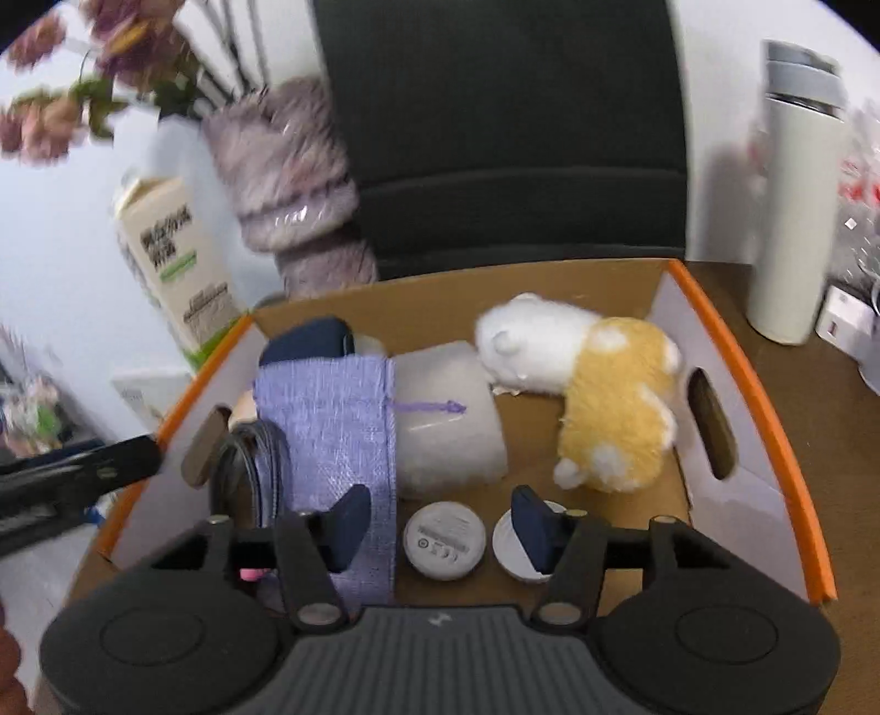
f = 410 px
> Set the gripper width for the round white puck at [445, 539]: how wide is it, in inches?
Maybe 1.6 in.
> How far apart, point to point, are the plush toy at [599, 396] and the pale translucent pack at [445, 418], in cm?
I get 8.4 cm.
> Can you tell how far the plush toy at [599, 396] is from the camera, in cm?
Around 20.9 cm.
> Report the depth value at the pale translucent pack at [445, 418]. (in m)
The depth is 0.220 m.
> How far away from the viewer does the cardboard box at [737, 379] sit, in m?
I'd estimate 0.174 m.
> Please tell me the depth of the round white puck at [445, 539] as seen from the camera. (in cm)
I'd estimate 19.2 cm.
